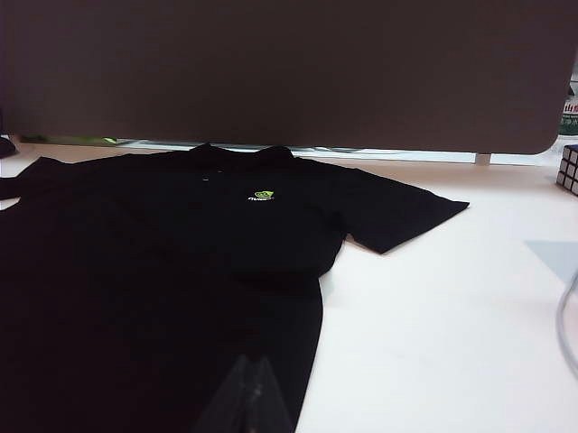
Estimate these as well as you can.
Query: Relative to the camera, is the T-shirt at column 163, row 271 farther off than the point at column 283, row 360? True or false?
Result: True.
Query: does the camera sit more than 20 cm from the point at column 223, row 285
True or false?
Result: True.
Query: If I drew a straight line from the T-shirt at column 163, row 271 to the point at column 283, row 360, how long would it be?
Result: 17.4 cm.
Query: I need to know which is nearer the camera, the point at column 297, row 68 or the point at column 469, row 407.
Result: The point at column 469, row 407.
Query: Depth-wise, the point at column 447, row 41 or the point at column 306, row 362: which comes first?
Result: The point at column 306, row 362.
